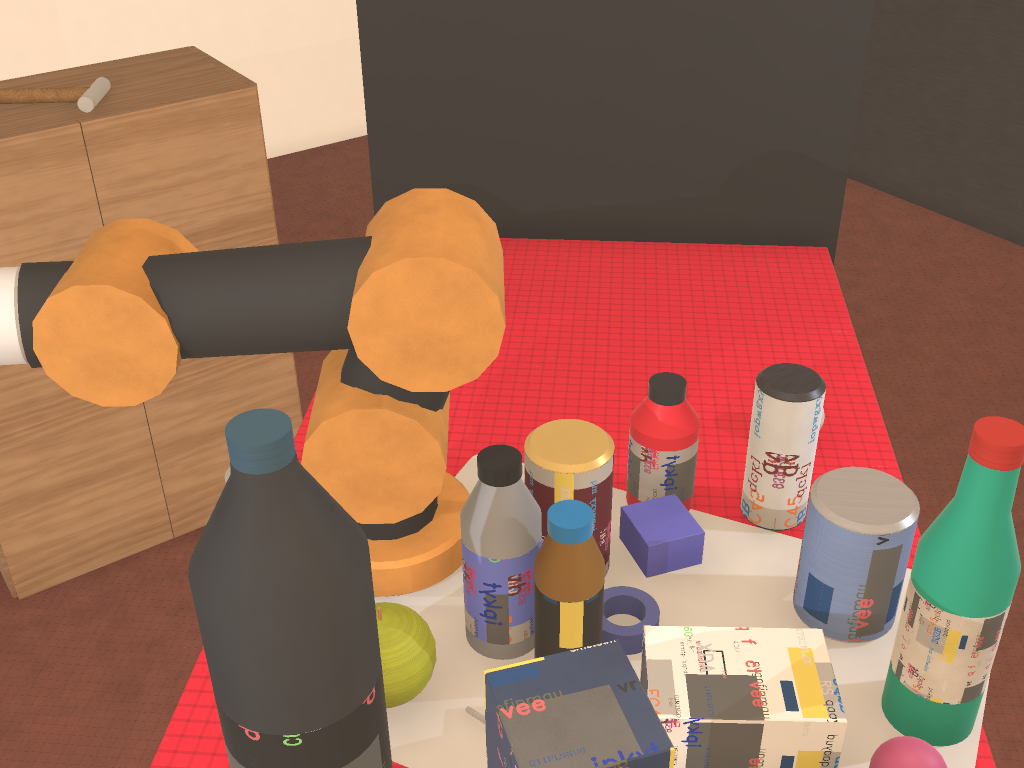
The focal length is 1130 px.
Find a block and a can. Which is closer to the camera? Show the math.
Block: at (661, 535), depth ~ 87.3 cm
Can: at (854, 553), depth ~ 77.1 cm
Comparison: 77.1 < 87.3
Closer to the camera: can
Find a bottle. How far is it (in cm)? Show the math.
Location: (568, 582)
Endpoints: (534, 579), (603, 579)
Span in the image = 603 - 534 = 69 px
Physical span ~ 4.5 cm
Depth = focal length * physical span / span in the image = 1130 * 4.5 / 69 = 73.7 cm
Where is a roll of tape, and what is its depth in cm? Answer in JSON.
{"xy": [629, 606], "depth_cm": 84.2}
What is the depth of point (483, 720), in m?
0.760
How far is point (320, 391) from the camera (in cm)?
84.4
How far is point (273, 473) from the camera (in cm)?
51.2
